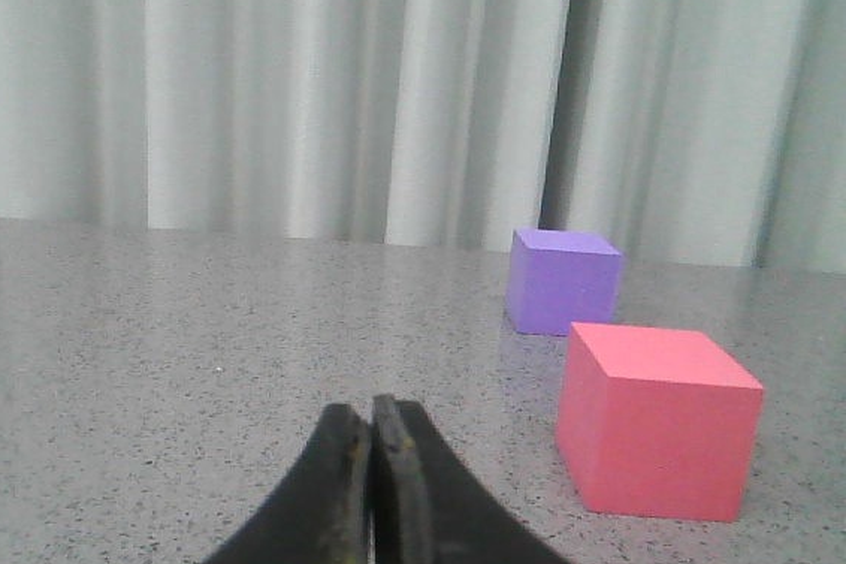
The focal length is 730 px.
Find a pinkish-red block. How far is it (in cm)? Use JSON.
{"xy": [658, 415], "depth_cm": 28.4}
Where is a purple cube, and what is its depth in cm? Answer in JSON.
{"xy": [565, 273], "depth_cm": 47.5}
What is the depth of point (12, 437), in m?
0.323
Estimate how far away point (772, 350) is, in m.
0.487
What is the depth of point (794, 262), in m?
0.754
